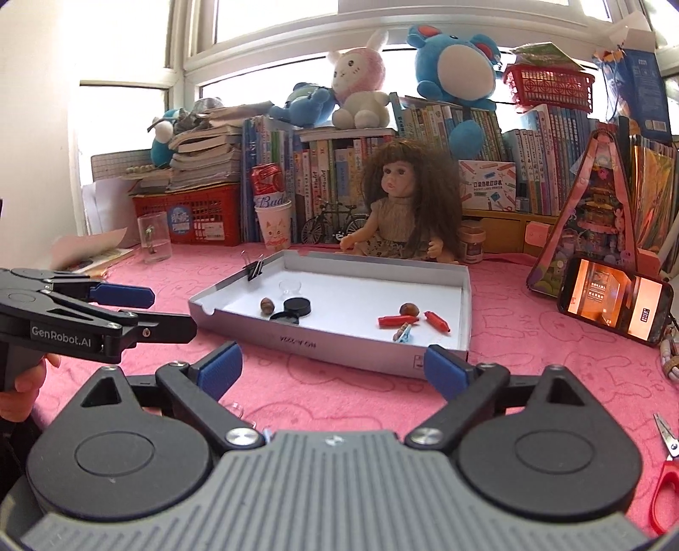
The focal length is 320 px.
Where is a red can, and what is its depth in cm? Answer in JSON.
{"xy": [267, 176], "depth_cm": 61.1}
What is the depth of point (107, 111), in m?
0.675
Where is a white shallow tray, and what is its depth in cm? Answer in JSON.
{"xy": [350, 291], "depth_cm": 44.2}
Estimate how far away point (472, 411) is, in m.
0.064
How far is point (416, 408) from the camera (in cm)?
22.5
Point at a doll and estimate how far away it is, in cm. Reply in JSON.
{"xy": [411, 188], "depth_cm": 51.6}
